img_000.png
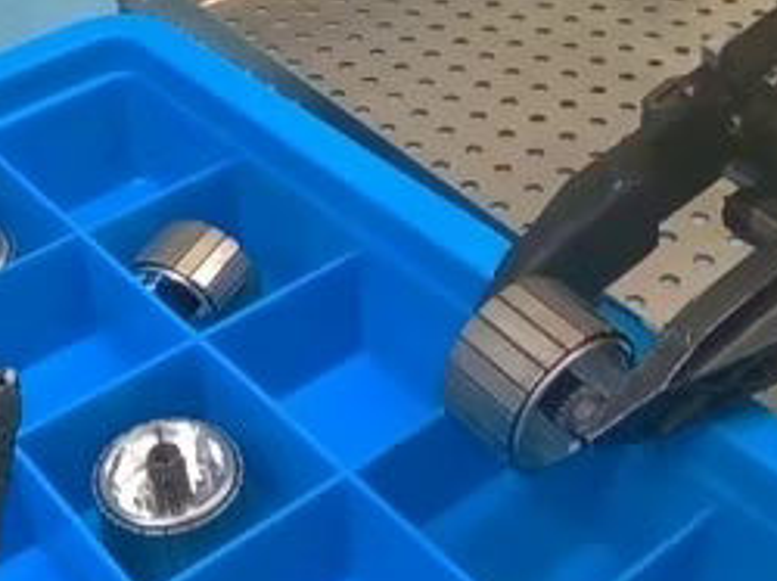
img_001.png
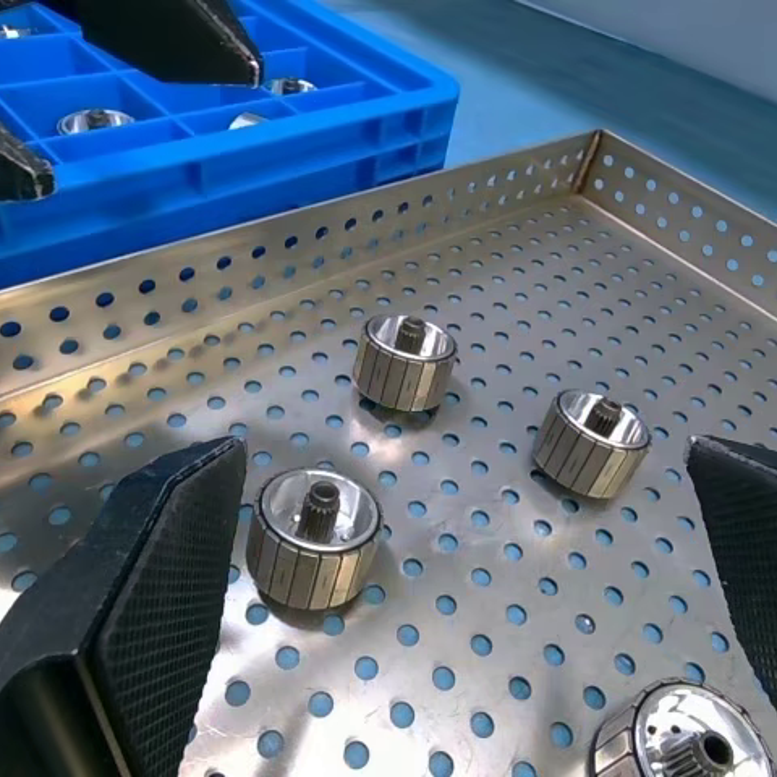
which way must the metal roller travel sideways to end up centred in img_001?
Left.
